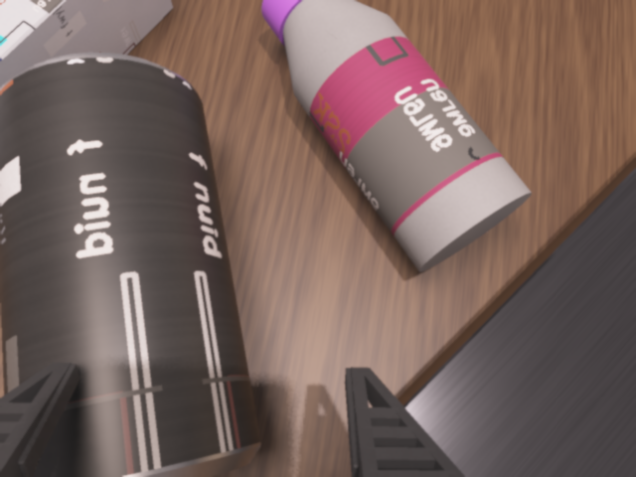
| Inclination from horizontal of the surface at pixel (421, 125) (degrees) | 7° |
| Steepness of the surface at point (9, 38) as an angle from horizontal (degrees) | 0° |
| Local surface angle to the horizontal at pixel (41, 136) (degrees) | 15° |
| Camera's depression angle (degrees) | 72° |
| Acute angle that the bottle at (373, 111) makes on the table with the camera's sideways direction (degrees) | 57° |
